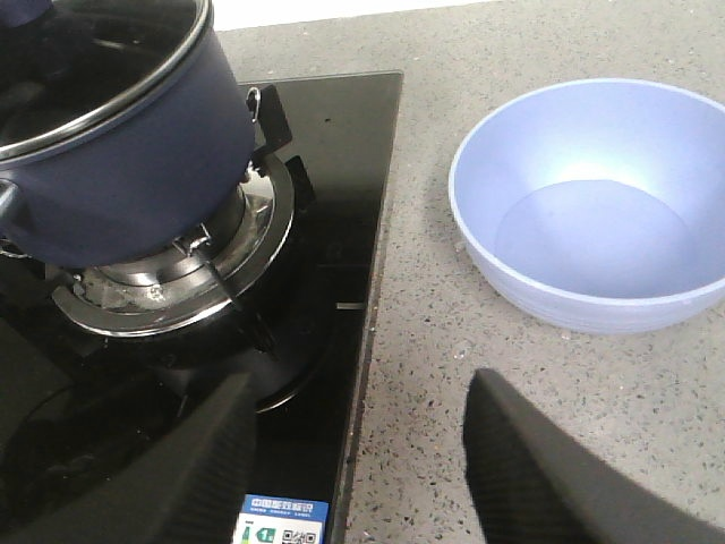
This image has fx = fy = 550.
Estimate the left/right move needed to align the gripper with the bowl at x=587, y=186.
13.8 centimeters right
Work out where to send the fingers, relative to themselves, to reach the lid.
12.8 centimeters left / 7.6 centimeters up / 18.6 centimeters forward
Measure the sideways offset of the pot at x=127, y=129 from the jaws.
10.4 centimeters left
For the tool to point directly at the pot at x=127, y=129, does it move up or down in the camera picture?
up
How far forward of the tool tip is the pot at x=127, y=129, along the tool axis?
approx. 15.5 centimeters
After a 20 centimeters push forward along its pointing axis, is the end effector still shy of the bowl? (yes/no)
yes
